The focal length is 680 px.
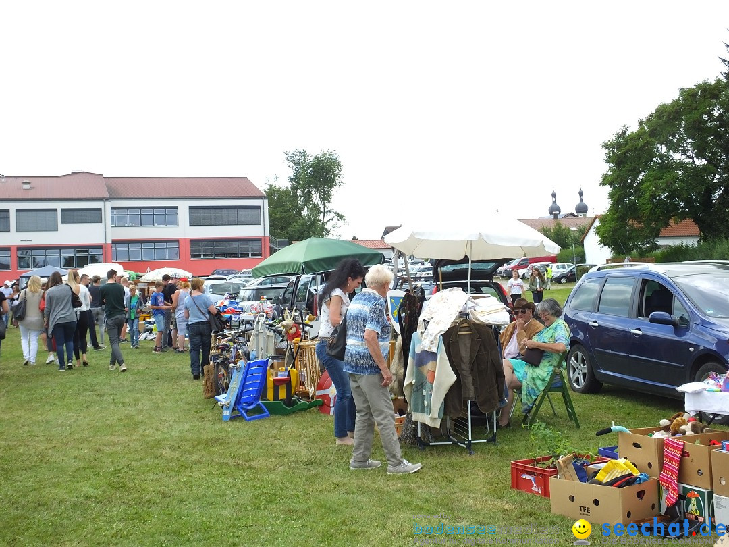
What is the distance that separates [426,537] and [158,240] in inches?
2346

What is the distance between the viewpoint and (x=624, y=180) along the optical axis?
4359 centimetres

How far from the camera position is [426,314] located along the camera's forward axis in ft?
20.8

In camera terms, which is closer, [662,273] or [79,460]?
[79,460]

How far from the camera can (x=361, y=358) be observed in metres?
5.71

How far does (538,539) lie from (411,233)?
4147 millimetres

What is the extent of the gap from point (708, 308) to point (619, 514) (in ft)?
13.3

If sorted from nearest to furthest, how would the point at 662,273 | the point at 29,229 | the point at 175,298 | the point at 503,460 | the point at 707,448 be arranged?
the point at 707,448 < the point at 503,460 < the point at 662,273 < the point at 175,298 < the point at 29,229

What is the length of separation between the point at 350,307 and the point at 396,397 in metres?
2.00

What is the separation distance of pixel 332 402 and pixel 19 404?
445cm

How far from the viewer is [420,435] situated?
6.63m

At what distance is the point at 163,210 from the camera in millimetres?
61125

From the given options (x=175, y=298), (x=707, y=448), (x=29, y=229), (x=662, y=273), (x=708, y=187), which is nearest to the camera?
(x=707, y=448)

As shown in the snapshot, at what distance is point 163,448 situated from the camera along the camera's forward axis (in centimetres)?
686

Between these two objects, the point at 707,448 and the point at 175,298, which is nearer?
the point at 707,448

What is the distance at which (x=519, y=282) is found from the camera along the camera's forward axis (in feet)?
69.9

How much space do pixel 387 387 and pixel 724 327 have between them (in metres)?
3.74

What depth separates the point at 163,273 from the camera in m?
29.2

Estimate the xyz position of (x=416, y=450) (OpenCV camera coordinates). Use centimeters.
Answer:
(51, 171, 662)

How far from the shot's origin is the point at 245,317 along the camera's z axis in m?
13.2

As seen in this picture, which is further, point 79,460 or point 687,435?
point 79,460

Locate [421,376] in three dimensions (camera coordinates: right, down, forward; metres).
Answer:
(0.53, 0.95, 6.32)

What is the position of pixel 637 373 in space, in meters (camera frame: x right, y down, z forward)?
(3.28, 1.20, 8.20)
